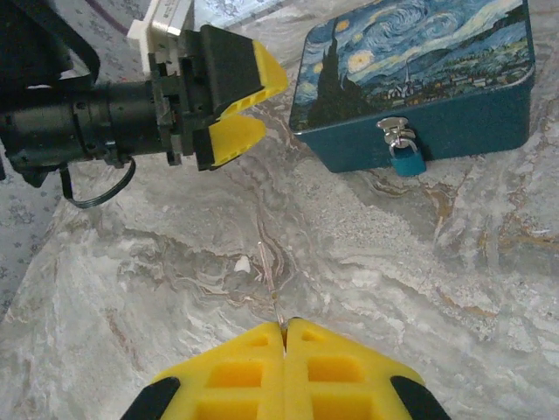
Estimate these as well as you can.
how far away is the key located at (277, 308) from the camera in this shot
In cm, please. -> Roughly 30.9 cm
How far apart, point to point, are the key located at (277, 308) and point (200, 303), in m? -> Roughly 0.100 m
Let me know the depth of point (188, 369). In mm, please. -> Roughly 68 mm
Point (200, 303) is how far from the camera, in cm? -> Roughly 36.5 cm
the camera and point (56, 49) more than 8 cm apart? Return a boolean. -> True
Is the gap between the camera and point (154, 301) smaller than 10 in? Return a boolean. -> False
